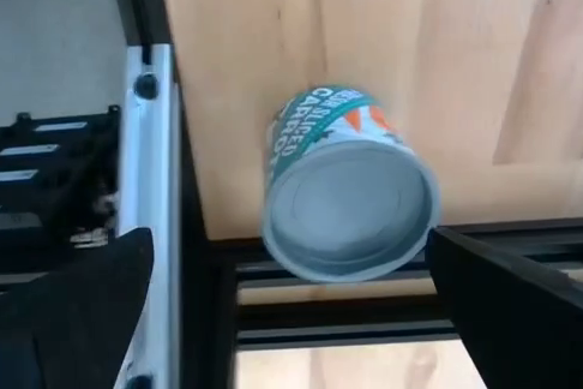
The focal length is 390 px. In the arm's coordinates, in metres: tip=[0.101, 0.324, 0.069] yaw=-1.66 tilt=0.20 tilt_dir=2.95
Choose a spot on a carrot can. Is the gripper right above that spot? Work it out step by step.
Carrot can: at (350, 201)
Where the gripper would land: (291, 176)
Error right in the picture: about 0.023 m
Error up in the picture: about -0.011 m
Picture right, in the arm's axes = (cos(yaw), sin(yaw)) = (cos(-1.66), sin(-1.66)) = (-0.089, -0.996)
Picture up, in the arm's axes = (-sin(yaw), cos(yaw)) = (0.996, -0.089)
Move = error right * picture right + error up * picture up = 0.023 * (-0.089, -0.996) + (-0.011) * (0.996, -0.089) = (-0.013, -0.022) m
Goal = tip + move = (0.101, 0.324) + (-0.013, -0.022) = (0.088, 0.302) m
Distance to move = sqrt((-0.013)^2 + (-0.022)^2) = 0.026 m
Lined up (within 0.02 m)? 0.026 >= 0.02, so no
